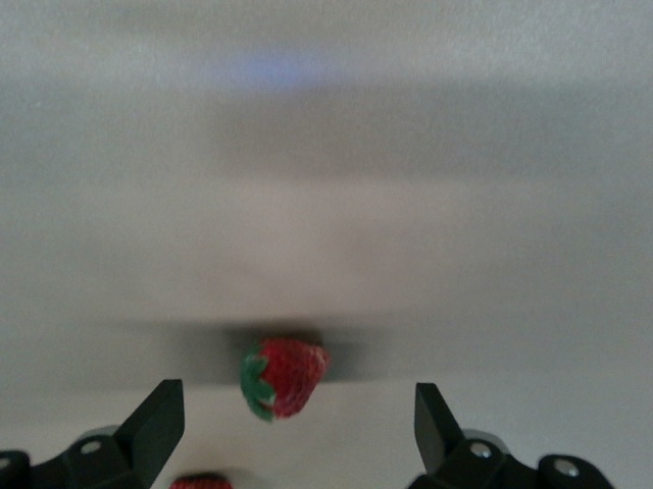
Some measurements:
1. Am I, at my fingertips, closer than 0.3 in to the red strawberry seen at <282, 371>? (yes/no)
no
